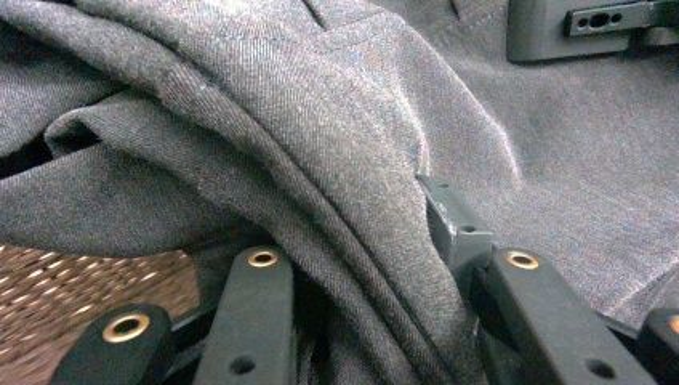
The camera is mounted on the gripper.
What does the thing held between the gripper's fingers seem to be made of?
It seems to be made of woven cloth.
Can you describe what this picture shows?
A dark gripper is pinching a fold of rumpled grey fabric, with a brown woven surface at the lower left and another dark grey device part at the upper right.
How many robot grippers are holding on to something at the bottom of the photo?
Just one.
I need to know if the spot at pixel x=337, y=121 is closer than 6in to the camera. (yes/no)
yes
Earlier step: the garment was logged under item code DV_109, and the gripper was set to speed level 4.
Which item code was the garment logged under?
The garment was logged under item code DV_109.
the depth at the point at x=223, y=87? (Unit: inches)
roughly 2.6in
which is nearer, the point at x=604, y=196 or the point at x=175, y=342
the point at x=175, y=342
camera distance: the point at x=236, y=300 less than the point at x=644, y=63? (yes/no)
yes
